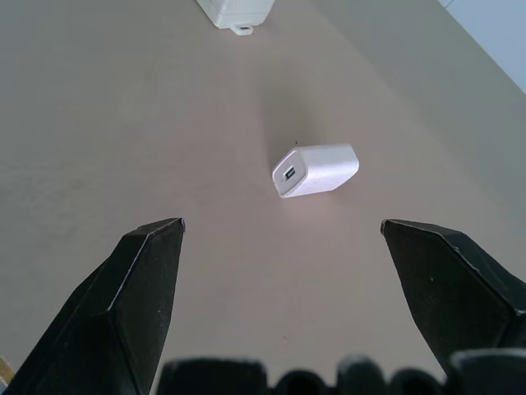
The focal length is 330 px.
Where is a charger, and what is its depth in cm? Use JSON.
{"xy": [316, 171], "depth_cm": 20.7}
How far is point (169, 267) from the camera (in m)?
0.090
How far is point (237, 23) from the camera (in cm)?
28.9
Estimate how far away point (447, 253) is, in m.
0.073
